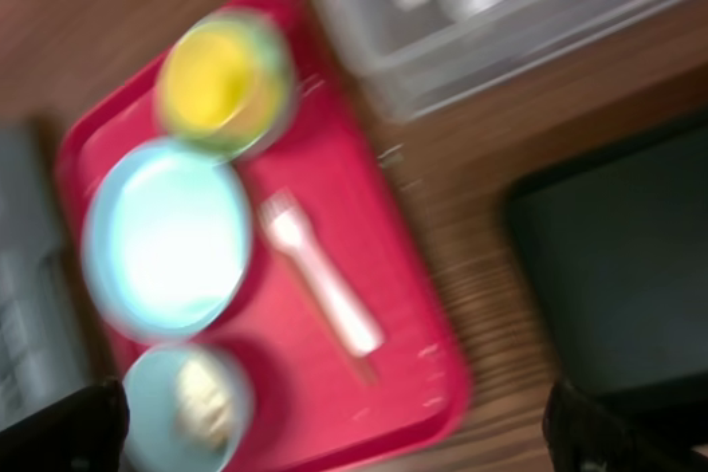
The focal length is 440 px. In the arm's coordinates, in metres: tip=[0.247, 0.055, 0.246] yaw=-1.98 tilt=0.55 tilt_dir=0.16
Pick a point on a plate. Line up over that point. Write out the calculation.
Plate: at (168, 242)
Going straight down, the gripper lands at: (440, 294)
Offset right in the image ≈ -0.257 m
Offset up in the image ≈ 0.042 m
Image right, in the arm's axes = (cos(yaw), sin(yaw)) = (cos(-1.98), sin(-1.98)) = (-0.398, -0.917)
Image up, in the arm's axes = (-sin(yaw), cos(yaw)) = (0.917, -0.398)
Move = offset right × image right + offset up × image up = -0.257 × (-0.398, -0.917) + 0.042 × (0.917, -0.398) = (0.141, 0.219) m
New position = tip + move = (0.247, 0.055) + (0.141, 0.219) = (0.388, 0.274) m
Distance to move = √(0.141² + 0.219²) = 0.260 m
Lined up before moving (within 0.02 m)? 0.260 ≥ 0.02, so no
